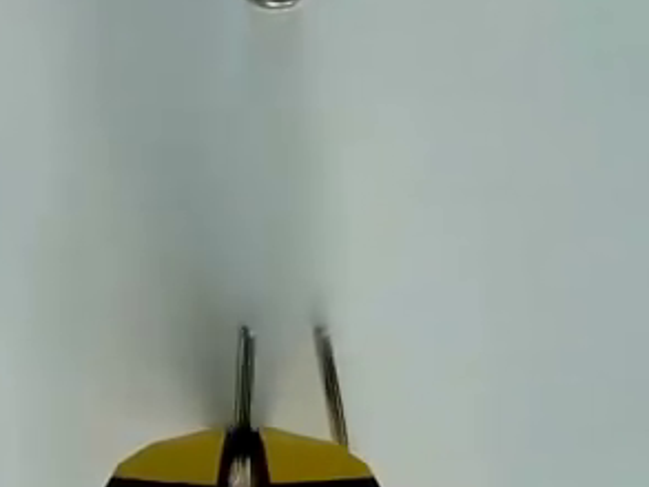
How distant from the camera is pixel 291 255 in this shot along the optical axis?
13.5 cm

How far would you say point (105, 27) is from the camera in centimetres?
13.4

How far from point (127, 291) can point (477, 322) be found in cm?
10.8

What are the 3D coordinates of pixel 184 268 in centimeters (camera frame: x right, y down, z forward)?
(-3.8, 0.7, 12.7)

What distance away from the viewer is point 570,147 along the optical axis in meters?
0.174

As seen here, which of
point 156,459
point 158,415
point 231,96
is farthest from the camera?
point 231,96

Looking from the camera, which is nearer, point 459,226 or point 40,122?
point 40,122

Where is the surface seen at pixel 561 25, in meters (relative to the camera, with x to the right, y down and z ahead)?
(0.121, -0.101, 0.190)

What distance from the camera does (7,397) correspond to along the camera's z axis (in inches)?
4.19

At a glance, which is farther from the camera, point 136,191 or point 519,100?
point 519,100

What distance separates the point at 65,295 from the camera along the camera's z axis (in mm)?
117

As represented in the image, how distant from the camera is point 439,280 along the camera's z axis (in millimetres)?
146

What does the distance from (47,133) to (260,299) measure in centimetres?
8.3

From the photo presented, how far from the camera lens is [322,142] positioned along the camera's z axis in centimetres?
14.5

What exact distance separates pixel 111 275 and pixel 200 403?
0.044 m

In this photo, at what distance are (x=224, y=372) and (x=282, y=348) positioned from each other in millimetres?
17

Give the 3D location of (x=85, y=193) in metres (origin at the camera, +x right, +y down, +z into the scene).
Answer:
(-0.069, -0.014, 0.123)

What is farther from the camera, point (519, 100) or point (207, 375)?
point (519, 100)

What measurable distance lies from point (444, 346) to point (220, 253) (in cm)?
7.4

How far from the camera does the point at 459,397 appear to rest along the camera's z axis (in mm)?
141

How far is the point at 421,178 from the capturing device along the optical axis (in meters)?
0.151

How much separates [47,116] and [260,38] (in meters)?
0.075

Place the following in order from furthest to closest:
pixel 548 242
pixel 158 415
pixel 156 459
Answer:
pixel 548 242, pixel 158 415, pixel 156 459
